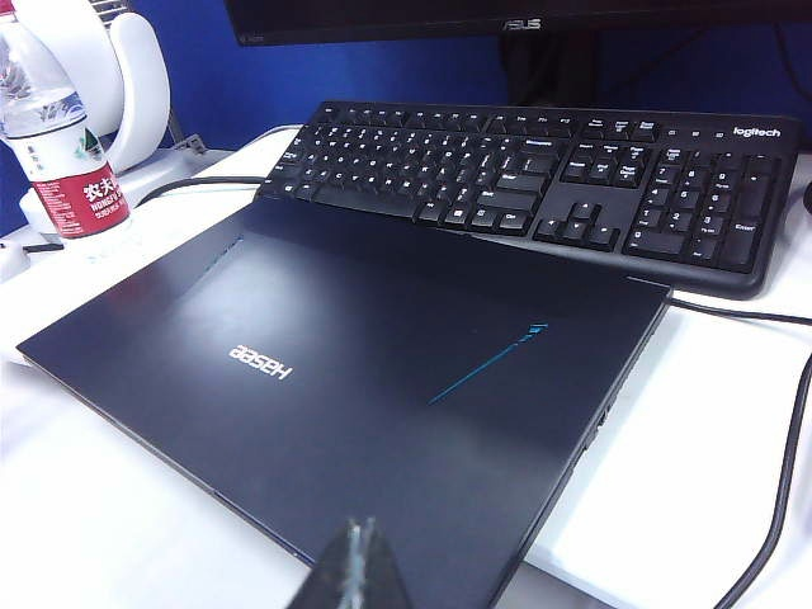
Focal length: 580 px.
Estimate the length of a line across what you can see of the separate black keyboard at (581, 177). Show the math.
True span ≈ 43.3 cm
Endpoints: (301, 131), (782, 211)
Span in the image = √((782 - 301)² + (211 - 131)²) = 488 px
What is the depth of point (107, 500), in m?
0.314
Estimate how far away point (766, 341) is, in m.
0.325
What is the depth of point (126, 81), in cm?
64.4
